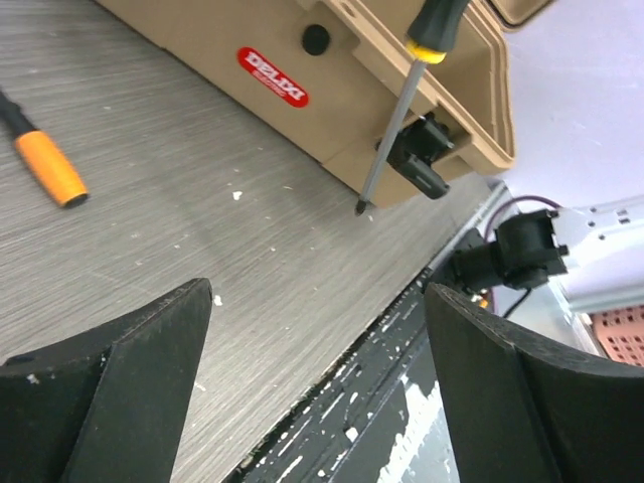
If they were exactly equal in size, which would fill less of the frame: the yellow-black screwdriver near (433, 32) or the black latch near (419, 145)? Answer in JSON. Answer: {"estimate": "the black latch"}
Suppose the image were accidentally flipped left-to-right. On which side of centre would the black latch then be, left or right? Answer in JSON. Answer: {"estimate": "left"}
Sweeping sideways from the photo's centre, which direction gets you to the edge without ever passing the black latch, left or right? Answer in JSON. Answer: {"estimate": "left"}
Which way would you flick the orange-handled screwdriver near (45, 160), right or left from the camera's view, to shrink its gap to the yellow-black screwdriver near (433, 32)? Answer in JSON. Answer: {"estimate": "right"}
Sweeping your gaze up the frame from its lower edge, which would you notice first, the orange-handled screwdriver near (45, 160) or the yellow-black screwdriver near (433, 32)? Answer in JSON. Answer: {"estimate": "the orange-handled screwdriver"}
A scanner reads this picture one horizontal line at a time, beginning with the top line. Which of the yellow-black screwdriver near (433, 32) or the orange-handled screwdriver near (45, 160) does it reach first? Answer in JSON. Answer: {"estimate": "the yellow-black screwdriver"}
